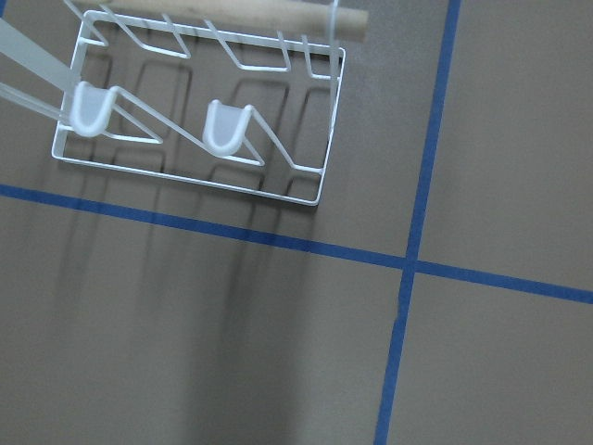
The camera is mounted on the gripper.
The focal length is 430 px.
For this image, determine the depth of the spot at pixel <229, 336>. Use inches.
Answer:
It's about 13.9in away.
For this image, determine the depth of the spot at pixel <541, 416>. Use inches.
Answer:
It's about 13.1in away.
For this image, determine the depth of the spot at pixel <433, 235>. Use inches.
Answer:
It's about 13.8in away.
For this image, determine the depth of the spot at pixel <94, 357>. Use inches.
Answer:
It's about 14.0in away.
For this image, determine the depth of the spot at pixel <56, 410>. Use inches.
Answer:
It's about 13.9in away.
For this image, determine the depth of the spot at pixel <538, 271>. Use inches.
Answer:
It's about 13.5in away.
